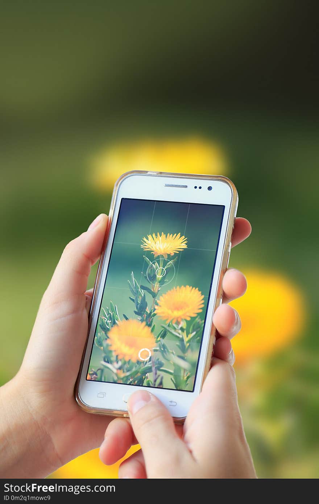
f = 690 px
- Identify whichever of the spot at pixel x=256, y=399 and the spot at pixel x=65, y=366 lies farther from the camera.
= spot at pixel x=256, y=399
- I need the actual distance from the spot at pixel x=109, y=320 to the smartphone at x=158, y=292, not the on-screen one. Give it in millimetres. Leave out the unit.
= 31
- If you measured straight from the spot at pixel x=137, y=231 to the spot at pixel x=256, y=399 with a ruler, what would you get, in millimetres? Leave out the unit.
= 232
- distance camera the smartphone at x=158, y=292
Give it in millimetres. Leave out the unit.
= 382
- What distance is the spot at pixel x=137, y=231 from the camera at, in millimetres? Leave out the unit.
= 396
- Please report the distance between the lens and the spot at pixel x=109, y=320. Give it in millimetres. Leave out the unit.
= 383
